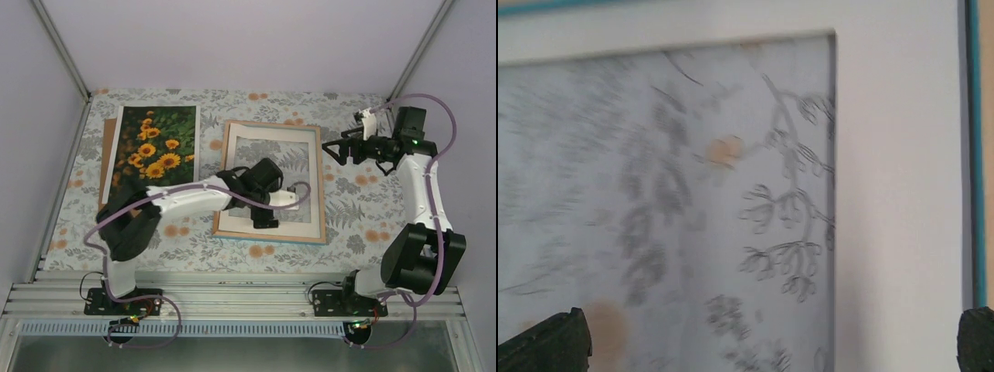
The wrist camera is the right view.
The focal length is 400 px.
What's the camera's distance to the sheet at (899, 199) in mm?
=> 155 millimetres, roughly.
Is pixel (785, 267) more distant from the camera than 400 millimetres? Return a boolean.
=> False
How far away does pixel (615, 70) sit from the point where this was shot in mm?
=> It's roughly 207 millimetres from the lens.
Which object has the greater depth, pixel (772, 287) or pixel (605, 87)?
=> Looks like pixel (605, 87).
